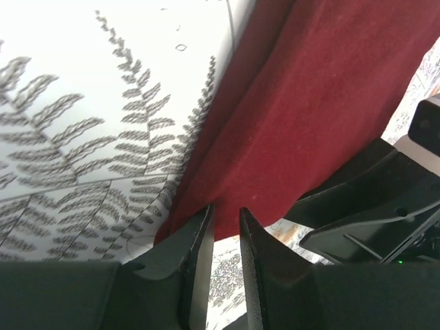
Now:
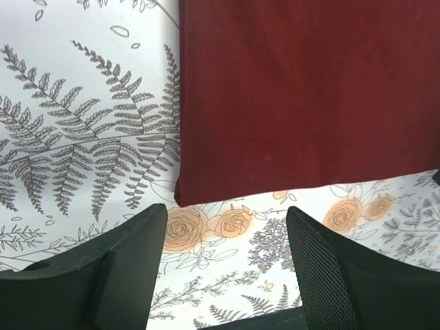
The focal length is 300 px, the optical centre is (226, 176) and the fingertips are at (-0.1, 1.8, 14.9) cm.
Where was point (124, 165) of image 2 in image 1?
[102, 222]
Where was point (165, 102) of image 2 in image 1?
[183, 133]
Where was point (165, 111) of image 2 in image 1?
[179, 145]
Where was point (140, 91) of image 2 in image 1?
[162, 116]
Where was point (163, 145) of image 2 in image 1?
[161, 189]
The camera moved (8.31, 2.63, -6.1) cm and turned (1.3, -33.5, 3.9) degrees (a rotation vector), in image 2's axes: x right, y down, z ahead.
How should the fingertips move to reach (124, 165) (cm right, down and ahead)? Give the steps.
Match in image 1: (102, 222)
Lens distortion: small
Corrected for the turn = (102, 222) rotated by (-1.3, 33.5, -3.9) degrees = (288, 228)
Disparity in x = 288 - 124 = 164 px
Pixels from centre = 288 - 226 = 62 px
Depth = (focal length · move right - pixels from centre · move ahead) / disparity = (300 · 8.31 - 62 · (-6.1)) / 164 = (2493 - (-378.2)) / 164 = 2871.2 / 164 = 17.5 cm
Right of the camera = (x - centre x) · depth / focal length = (124 - 226) · 17.5 / 300 = -6.0 cm
Down from the camera = (y - centre y) · depth / focal length = (165 - 176) · 17.5 / 300 = -0.6 cm
Offset = (right, down, depth) - fingertips = (-6.0, -0.6, 17.5) - (-0.1, 1.8, 14.9) = (-5.9, -2.4, 2.6) cm
Would closing now pinch that exact spot? no
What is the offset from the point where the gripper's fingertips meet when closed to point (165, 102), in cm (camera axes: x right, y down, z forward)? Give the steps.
Match in image 1: (183, 133)
Lens distortion: small
Corrected for the turn = (183, 133) rotated by (-1.3, 33.5, -3.9) degrees = (365, 133)
Disparity in x = 365 - 165 = 200 px
Pixels from centre = 365 - 226 = 139 px
Depth = (focal length · move right - pixels from centre · move ahead) / disparity = (300 · 8.31 - 139 · (-6.1)) / 200 = (2493 - (-847.9)) / 200 = 3340.9 / 200 = 16.7 cm
Right of the camera = (x - centre x) · depth / focal length = (165 - 226) · 16.7 / 300 = -3.4 cm
Down from the camera = (y - centre y) · depth / focal length = (102 - 176) · 16.7 / 300 = -4.1 cm
Offset = (right, down, depth) - fingertips = (-3.4, -4.1, 16.7) - (-0.1, 1.8, 14.9) = (-3.3, -5.9, 1.8) cm
Would closing now pinch that exact spot? no
